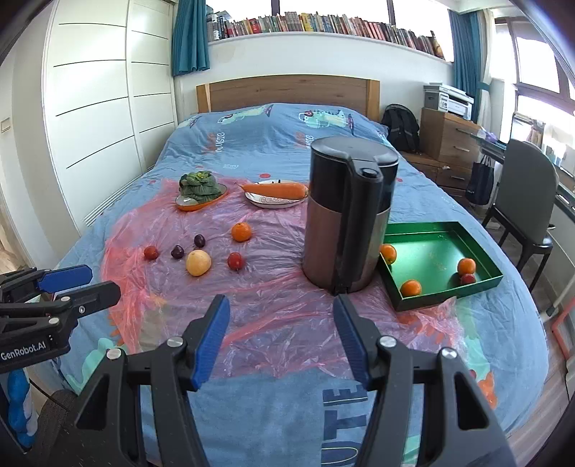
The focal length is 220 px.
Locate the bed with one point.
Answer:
(467, 359)

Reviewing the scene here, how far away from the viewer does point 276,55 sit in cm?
134.1

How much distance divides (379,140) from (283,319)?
1385 mm

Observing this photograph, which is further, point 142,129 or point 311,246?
point 142,129

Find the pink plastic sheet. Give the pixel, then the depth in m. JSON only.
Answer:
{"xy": [273, 287], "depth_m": 0.371}

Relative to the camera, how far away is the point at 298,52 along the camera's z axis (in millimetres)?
1313

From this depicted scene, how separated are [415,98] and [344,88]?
0.684m

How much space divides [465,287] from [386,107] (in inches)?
71.22

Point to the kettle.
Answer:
[348, 216]

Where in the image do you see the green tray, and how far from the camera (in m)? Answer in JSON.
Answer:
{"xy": [444, 295], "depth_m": 0.297}

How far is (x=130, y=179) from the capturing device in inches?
47.49

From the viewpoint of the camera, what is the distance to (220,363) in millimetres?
263

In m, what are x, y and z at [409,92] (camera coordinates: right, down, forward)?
(1.126, -1.303, 1.370)

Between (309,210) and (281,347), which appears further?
(309,210)

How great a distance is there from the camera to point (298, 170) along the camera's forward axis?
2.718 ft

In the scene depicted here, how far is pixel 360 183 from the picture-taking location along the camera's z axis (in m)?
0.198

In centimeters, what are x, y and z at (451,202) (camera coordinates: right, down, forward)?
(62.6, -14.1, 62.7)

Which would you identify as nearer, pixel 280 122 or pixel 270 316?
pixel 270 316

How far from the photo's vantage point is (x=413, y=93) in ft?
4.471

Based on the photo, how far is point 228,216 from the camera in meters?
0.557

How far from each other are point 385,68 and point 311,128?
1.054m
